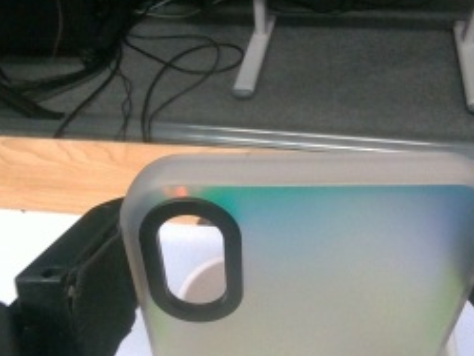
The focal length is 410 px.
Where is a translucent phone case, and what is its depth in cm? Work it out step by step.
Position in the image: (305, 294)
Endpoints: (136, 290), (471, 290)
Apparent span = 471 - 136 = 335 px
Real span ≈ 6.4 cm
Depth = focal length × real span / apparent span = 410 × 6.4 / 335 = 7.8 cm
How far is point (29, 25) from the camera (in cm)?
130.0
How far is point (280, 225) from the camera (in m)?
0.07
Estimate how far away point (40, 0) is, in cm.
124.0
